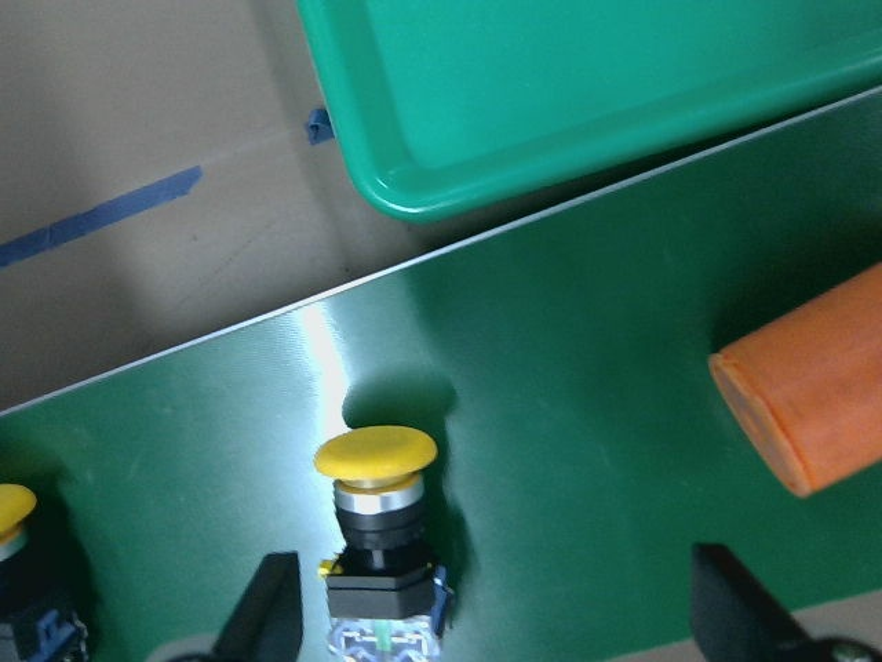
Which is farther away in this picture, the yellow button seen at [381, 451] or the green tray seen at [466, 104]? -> It would be the green tray.
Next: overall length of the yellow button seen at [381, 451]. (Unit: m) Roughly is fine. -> I'd say 0.04 metres.
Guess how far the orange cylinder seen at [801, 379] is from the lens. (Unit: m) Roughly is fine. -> The camera is 0.17 metres from the orange cylinder seen at [801, 379].
